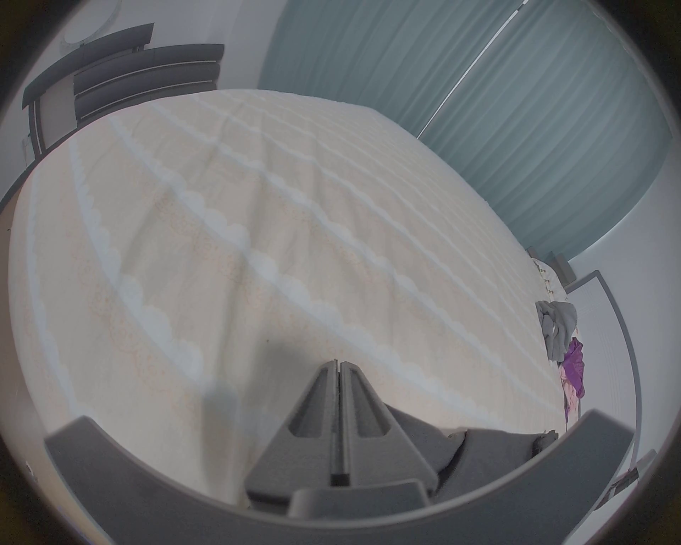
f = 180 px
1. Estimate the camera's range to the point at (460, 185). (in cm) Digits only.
63.4
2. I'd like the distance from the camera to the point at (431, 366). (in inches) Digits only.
5.5
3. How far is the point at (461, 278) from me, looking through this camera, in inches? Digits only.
9.2
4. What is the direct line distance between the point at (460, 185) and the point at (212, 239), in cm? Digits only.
85.6
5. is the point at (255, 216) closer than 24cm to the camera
Yes.
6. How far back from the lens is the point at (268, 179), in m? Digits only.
0.166
